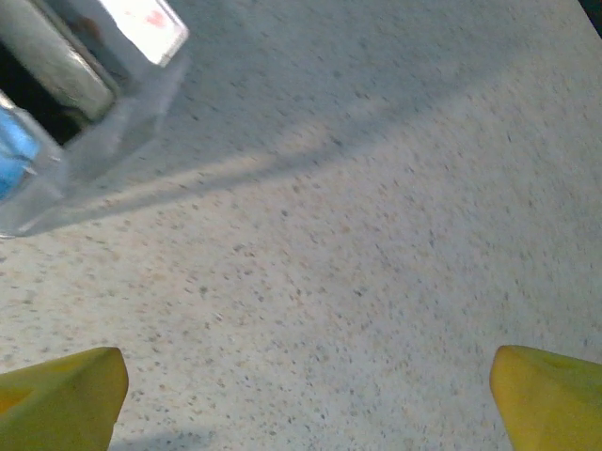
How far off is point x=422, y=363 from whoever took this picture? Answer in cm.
approximately 26.4 cm

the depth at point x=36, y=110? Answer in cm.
approximately 16.1 cm

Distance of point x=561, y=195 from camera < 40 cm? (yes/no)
yes

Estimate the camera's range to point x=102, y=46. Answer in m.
approximately 0.163 m

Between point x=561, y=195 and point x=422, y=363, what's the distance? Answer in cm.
approximately 19.7 cm

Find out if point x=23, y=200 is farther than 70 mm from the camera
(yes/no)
yes

